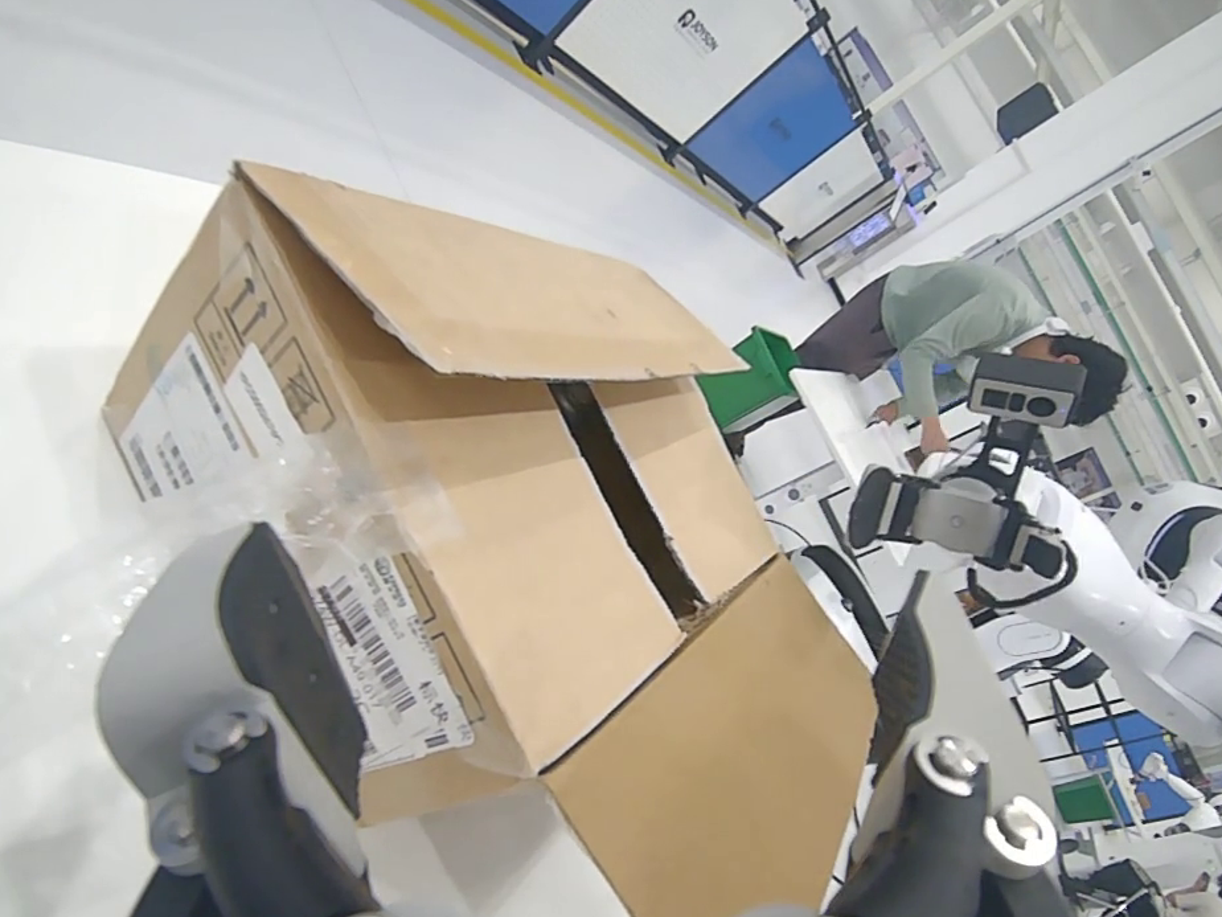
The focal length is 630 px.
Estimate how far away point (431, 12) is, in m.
2.244
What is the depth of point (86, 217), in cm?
33.2
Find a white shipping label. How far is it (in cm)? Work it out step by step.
Position in the image: (406, 701)
Edges: (362, 563), (420, 757)
Size in the image = sqrt((420 - 362)^2 + (757 - 563)^2) = 202 px
Actual size ≈ 7.4 cm
Distance = focal length * actual size / size in the image = 630 * 7.4 / 202 = 23.1 cm
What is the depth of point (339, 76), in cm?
169.6
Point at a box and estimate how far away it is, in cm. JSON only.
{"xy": [595, 618], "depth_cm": 25.9}
